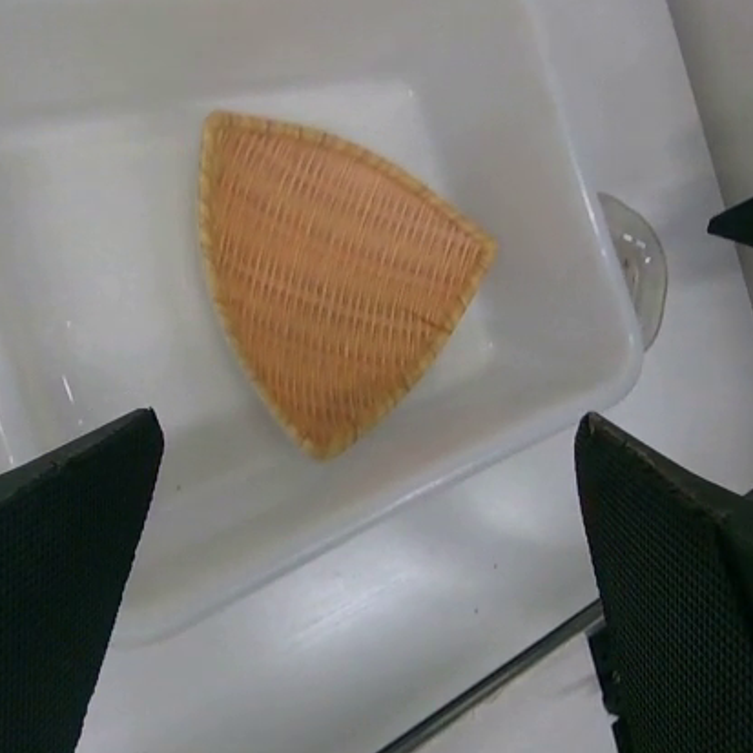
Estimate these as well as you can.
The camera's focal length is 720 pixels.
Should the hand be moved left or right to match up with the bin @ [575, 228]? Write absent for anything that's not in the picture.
Right
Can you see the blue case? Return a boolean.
False
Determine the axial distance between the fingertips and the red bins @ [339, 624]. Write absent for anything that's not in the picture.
absent
